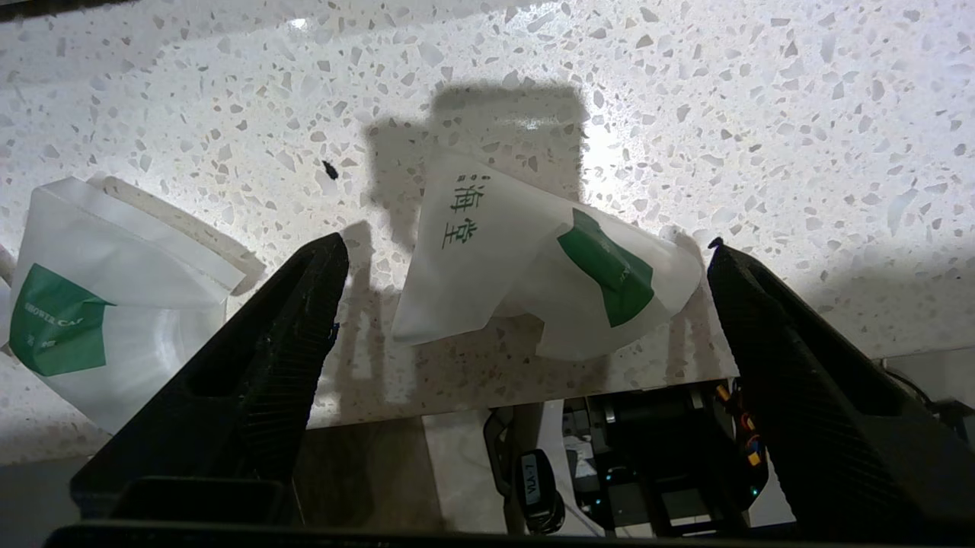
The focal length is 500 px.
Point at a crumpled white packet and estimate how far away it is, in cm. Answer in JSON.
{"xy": [533, 267], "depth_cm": 11.7}
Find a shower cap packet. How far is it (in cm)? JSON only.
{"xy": [77, 320], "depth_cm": 13.3}
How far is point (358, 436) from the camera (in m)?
1.053
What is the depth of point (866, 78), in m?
0.140
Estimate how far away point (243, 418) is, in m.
0.077
